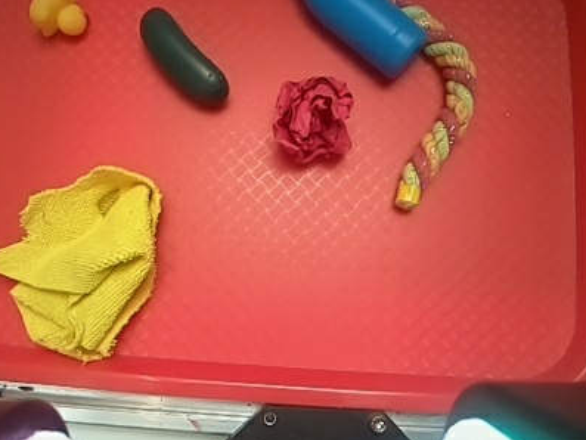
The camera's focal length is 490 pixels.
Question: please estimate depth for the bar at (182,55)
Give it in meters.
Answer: 0.290 m

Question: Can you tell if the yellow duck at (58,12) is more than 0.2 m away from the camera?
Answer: yes

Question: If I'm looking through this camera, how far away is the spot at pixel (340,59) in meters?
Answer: 0.315 m

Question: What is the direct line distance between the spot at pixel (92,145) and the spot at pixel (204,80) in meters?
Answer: 0.081 m

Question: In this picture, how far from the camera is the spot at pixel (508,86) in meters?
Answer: 0.322 m

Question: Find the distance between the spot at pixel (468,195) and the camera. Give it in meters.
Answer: 0.307 m

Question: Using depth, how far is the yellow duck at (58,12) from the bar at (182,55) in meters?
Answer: 0.086 m

